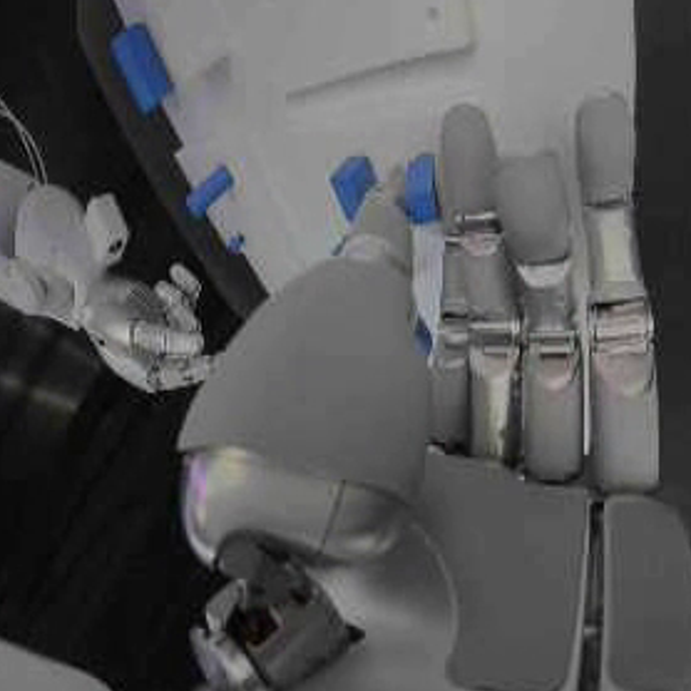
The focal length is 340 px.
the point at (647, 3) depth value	4.4cm.
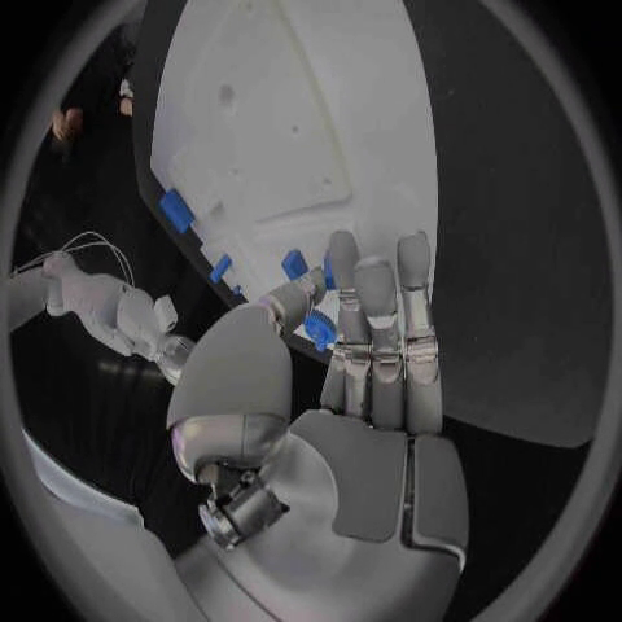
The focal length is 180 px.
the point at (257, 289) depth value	29.7cm.
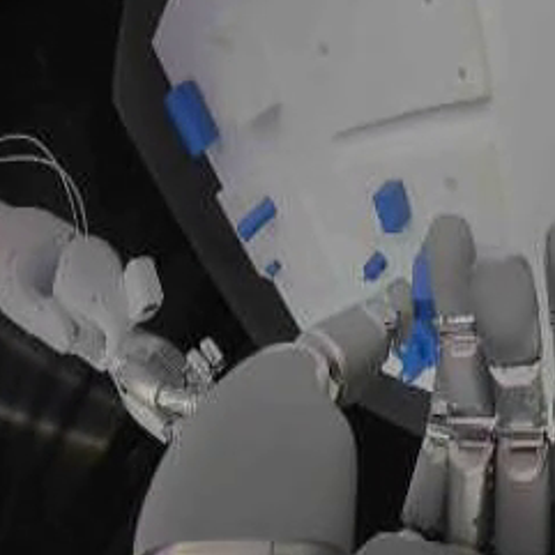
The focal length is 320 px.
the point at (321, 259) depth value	31.0cm.
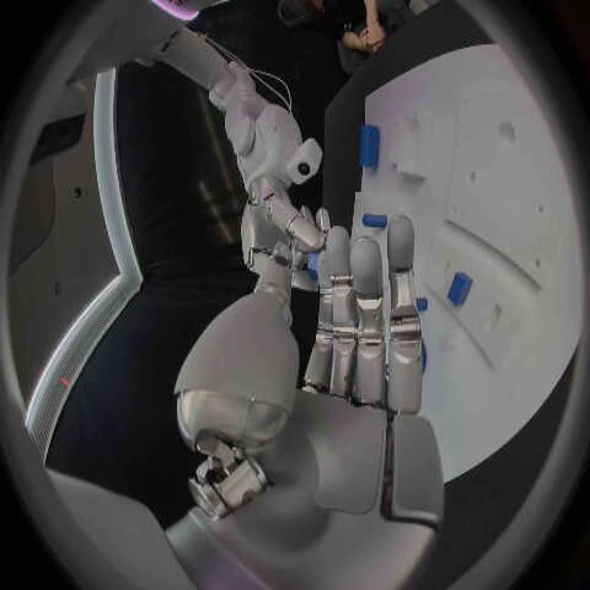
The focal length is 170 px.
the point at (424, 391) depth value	17.0cm.
